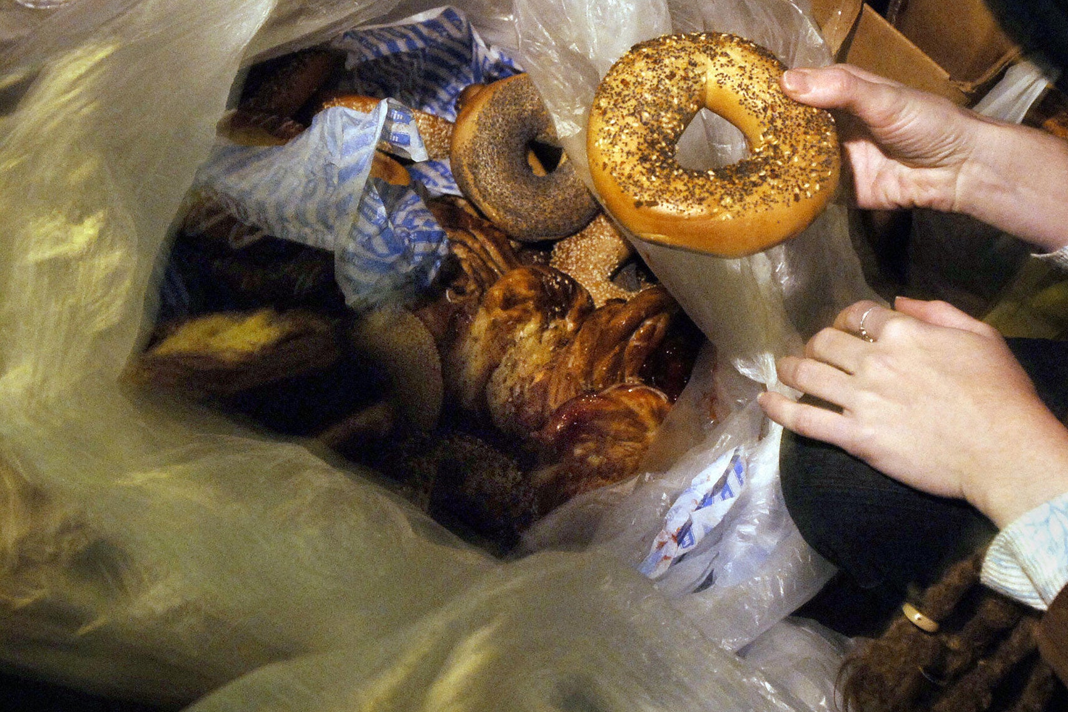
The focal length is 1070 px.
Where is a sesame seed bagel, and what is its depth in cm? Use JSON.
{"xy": [717, 193], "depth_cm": 50.9}
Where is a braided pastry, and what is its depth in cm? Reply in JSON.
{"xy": [597, 441], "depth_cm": 61.0}
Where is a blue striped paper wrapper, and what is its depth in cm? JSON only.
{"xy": [348, 149], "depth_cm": 60.0}
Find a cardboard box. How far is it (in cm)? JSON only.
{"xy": [833, 2], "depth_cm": 75.3}
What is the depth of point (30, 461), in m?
0.446
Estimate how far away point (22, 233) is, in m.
0.470
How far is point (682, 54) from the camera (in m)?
0.539
